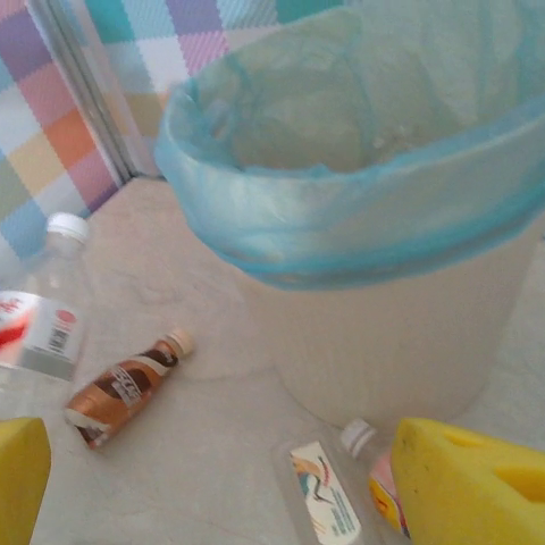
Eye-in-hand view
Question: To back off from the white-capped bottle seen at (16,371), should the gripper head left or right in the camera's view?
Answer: right

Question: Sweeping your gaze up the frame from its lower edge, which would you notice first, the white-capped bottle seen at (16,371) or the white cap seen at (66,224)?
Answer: the white-capped bottle

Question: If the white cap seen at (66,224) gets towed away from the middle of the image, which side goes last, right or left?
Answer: right

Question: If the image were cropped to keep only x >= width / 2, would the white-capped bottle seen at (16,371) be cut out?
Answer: yes

